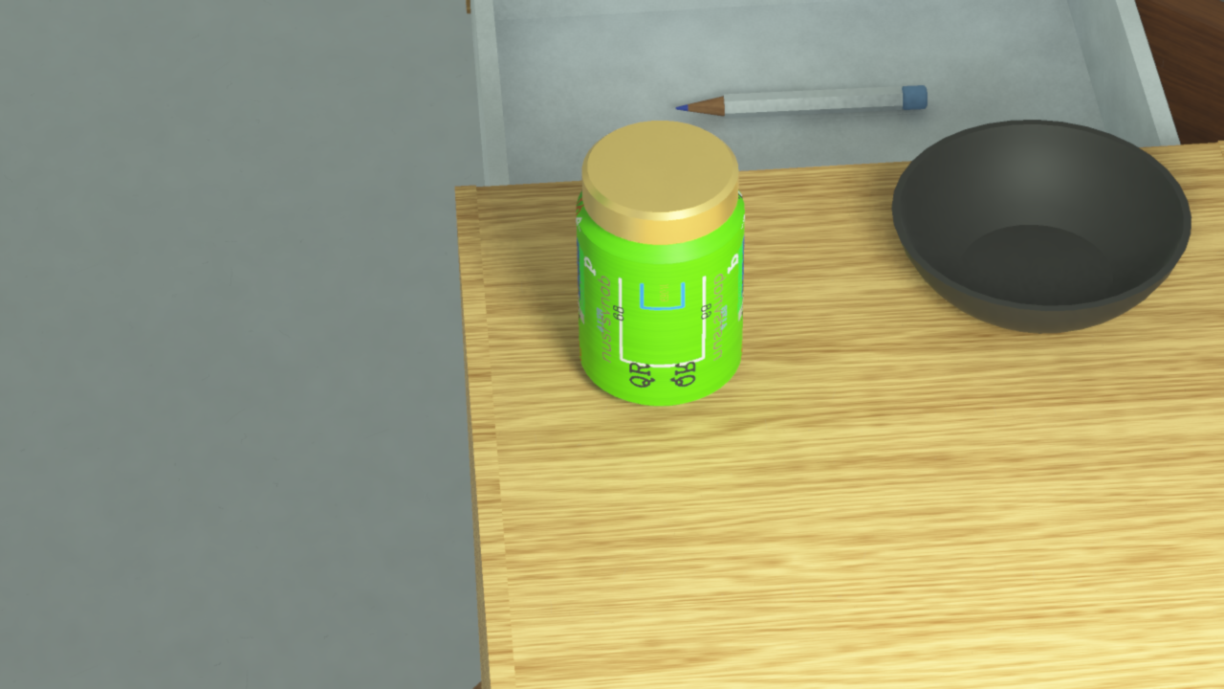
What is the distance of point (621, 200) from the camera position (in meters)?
1.230

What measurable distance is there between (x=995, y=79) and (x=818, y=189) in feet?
0.759

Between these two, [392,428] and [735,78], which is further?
[392,428]

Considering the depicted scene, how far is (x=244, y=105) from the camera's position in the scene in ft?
11.599

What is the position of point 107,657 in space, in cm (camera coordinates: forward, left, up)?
(297.2, 42.9, -26.7)

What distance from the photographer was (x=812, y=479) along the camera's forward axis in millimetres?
1260

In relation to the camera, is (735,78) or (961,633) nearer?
(961,633)

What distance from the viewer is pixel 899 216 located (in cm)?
131.4

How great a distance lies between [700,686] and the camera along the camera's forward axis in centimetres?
118.6

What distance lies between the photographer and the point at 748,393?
4.245ft

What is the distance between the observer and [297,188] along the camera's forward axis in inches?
135.31

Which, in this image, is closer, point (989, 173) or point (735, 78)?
point (989, 173)

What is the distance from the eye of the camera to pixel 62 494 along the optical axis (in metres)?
3.120

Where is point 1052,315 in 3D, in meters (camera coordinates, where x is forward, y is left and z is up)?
(1.276, -0.161, 0.011)

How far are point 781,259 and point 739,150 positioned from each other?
206 millimetres

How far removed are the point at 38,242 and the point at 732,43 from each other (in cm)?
187.5

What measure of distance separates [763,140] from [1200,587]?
40.4 centimetres

